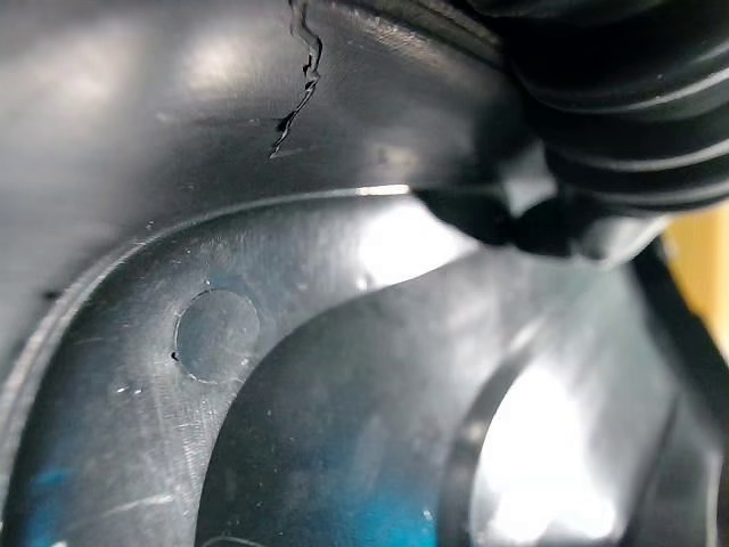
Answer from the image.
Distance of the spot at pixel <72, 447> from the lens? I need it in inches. 3.0
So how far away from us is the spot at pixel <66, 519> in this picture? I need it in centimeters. 7.2
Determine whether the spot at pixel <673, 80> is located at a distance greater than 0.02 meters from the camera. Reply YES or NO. YES
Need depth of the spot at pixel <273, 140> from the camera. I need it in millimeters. 72
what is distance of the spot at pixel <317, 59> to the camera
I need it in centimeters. 6.1
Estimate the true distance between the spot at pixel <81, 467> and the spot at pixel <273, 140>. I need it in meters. 0.083
